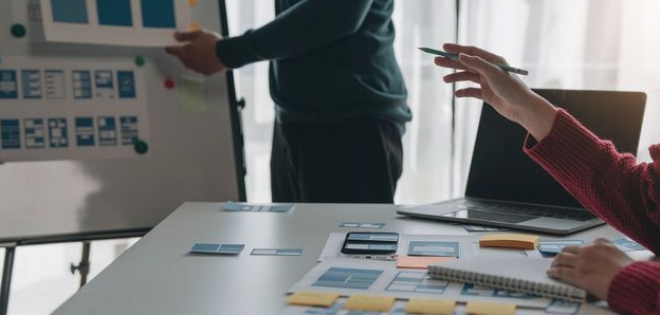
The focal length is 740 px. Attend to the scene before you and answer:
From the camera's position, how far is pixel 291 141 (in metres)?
1.81

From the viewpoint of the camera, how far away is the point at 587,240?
3.83 feet

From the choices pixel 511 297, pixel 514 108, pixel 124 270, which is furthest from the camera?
pixel 514 108

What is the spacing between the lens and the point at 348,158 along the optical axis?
5.75ft

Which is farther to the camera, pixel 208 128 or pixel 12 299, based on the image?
pixel 12 299

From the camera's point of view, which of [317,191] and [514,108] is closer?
[514,108]

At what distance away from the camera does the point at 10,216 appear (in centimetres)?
168

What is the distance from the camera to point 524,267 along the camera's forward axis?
3.03 feet

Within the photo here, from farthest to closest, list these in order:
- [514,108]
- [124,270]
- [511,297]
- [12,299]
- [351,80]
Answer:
[12,299] → [351,80] → [514,108] → [124,270] → [511,297]

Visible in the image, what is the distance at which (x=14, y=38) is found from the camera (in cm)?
168

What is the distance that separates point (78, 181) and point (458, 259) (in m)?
1.08

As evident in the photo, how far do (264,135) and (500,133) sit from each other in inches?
57.4

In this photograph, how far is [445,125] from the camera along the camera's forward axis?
2.86 meters

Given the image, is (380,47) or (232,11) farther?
(232,11)

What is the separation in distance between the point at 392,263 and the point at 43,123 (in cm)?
104

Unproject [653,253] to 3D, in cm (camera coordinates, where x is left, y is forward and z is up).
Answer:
(-48, 108, -14)

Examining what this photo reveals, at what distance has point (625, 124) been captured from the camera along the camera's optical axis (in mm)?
1398

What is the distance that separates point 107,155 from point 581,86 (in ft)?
6.01

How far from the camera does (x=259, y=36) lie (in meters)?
1.71

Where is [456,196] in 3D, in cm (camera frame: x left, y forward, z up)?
(-50, 289, -15)

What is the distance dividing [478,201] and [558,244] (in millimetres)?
388

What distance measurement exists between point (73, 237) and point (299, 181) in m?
0.54

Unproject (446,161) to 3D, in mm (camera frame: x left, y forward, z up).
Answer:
(-460, 2900, -15)
